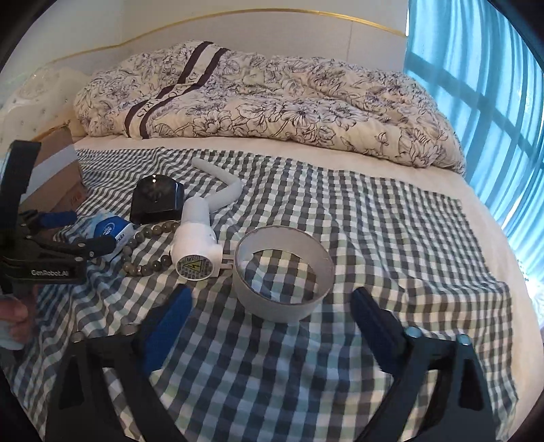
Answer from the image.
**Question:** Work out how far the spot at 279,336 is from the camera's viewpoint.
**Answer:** around 0.142 meters

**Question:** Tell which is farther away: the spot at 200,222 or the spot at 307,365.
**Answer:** the spot at 200,222

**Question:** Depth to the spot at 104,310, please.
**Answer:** around 0.141 meters

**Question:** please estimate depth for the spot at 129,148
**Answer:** around 0.456 meters

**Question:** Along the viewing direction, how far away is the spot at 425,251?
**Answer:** around 0.211 meters

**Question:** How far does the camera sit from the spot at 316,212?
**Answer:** around 0.249 meters

